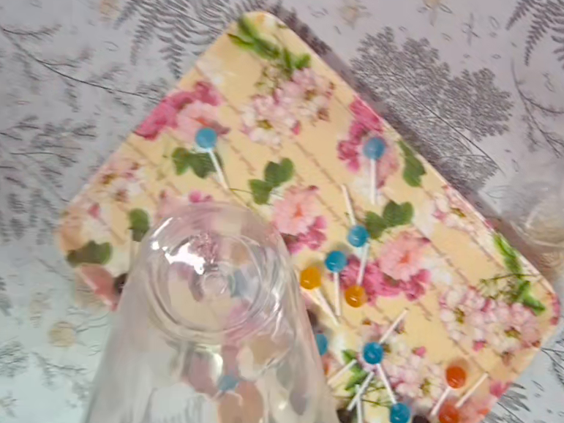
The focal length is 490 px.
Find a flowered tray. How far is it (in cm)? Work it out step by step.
Position in the image: (453, 285)
Opposite edges: (146, 118), (481, 420)
Span in pixels = √((481 − 146)² + (420 − 118)²) = 451 px
Actual span ≈ 30.2 cm
Depth = focal length × actual span ÷ span in pixels = 490 × 30.2 ÷ 451 = 32.8 cm
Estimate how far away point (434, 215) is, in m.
0.35
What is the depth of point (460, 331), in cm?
34.4
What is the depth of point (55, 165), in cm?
35.8
